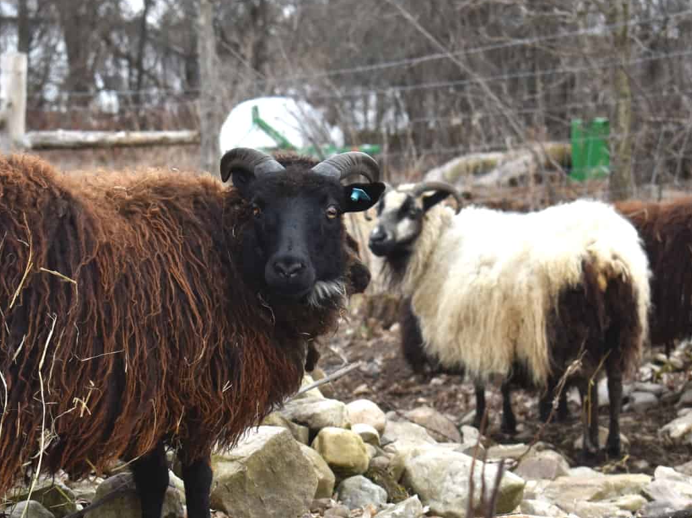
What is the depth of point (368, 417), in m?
7.152
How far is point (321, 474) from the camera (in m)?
5.559
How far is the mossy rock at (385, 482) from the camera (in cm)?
592.6
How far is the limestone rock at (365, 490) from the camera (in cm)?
566.4
